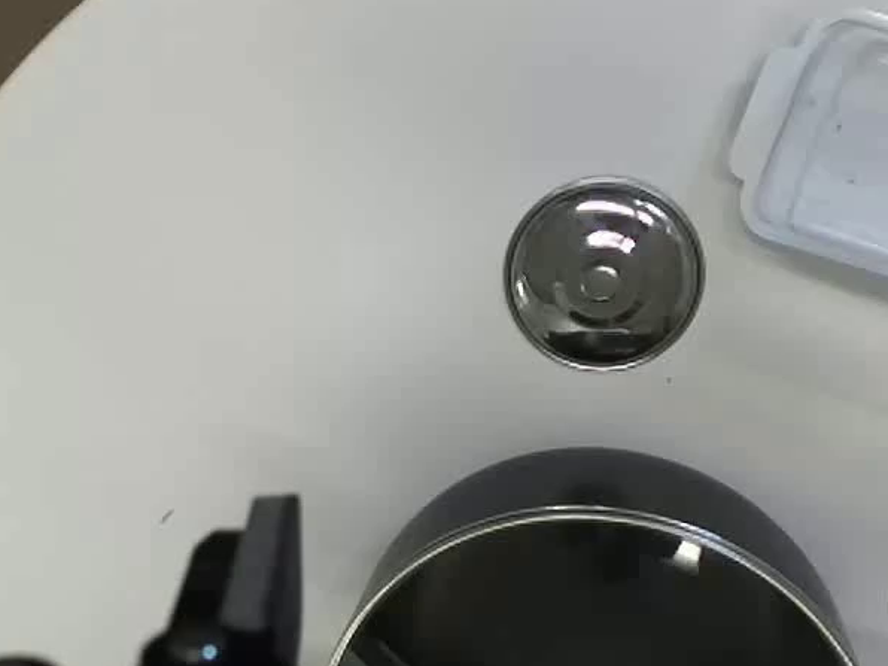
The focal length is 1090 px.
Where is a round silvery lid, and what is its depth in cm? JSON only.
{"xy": [604, 249], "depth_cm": 52.3}
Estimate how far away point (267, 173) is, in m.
0.559
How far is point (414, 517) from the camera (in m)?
0.596
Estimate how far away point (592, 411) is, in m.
0.556
